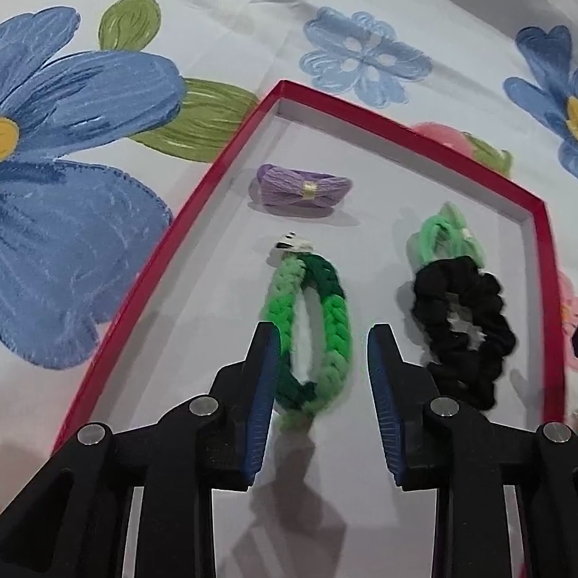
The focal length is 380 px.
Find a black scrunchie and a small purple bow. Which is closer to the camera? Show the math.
Black scrunchie: at (465, 374), depth ≈ 16.7 cm
Small purple bow: at (284, 187), depth ≈ 19.7 cm
Comparison: 16.7 < 19.7
Answer: black scrunchie
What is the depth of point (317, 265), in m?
0.18
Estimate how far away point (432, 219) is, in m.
0.22
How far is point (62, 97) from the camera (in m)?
0.18
